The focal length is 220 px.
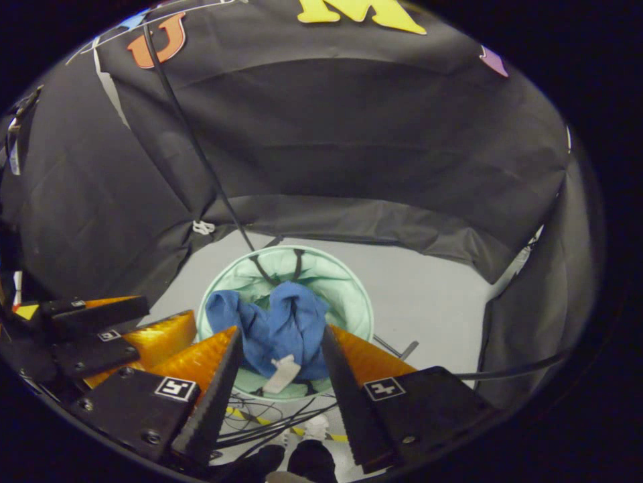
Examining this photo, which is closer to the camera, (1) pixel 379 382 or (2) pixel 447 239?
(1) pixel 379 382

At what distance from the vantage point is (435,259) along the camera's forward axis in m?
0.909

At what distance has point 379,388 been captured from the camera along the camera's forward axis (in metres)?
0.068

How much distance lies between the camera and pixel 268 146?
644 mm

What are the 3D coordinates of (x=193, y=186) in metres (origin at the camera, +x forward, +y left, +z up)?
(0.860, 0.600, 0.308)

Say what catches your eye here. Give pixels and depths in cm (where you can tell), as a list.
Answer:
- thin black rack pole (187, 127): 42.0 cm
- mint-green laundry hamper (362, 302): 36.4 cm
- blue knit garment (280, 323)

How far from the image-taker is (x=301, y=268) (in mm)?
454

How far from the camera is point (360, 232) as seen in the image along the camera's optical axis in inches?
37.63

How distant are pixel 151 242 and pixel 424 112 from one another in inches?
52.39

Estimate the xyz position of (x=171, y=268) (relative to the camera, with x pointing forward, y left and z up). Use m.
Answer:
(0.915, 0.782, -0.162)

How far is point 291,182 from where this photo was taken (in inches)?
31.13

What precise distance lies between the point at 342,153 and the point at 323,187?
18.7 cm

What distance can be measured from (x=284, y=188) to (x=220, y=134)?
35.2 centimetres

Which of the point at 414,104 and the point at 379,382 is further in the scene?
the point at 414,104

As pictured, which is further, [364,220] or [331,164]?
[364,220]

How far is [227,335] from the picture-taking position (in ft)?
0.412

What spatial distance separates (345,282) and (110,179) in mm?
1016

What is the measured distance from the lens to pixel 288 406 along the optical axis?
1.596 feet
